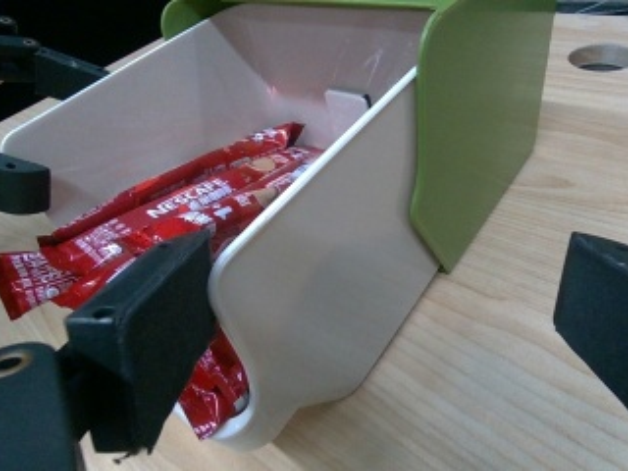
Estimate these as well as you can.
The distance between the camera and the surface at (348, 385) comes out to 17.3 cm.
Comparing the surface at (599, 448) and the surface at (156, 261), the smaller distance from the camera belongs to the surface at (156, 261).
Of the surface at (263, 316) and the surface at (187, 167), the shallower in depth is the surface at (263, 316).
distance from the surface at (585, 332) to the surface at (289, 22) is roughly 18.4 cm
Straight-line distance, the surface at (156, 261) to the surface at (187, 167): 13.3 cm.
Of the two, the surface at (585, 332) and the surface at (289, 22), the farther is the surface at (289, 22).
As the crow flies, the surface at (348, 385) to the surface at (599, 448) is 9.4 cm.
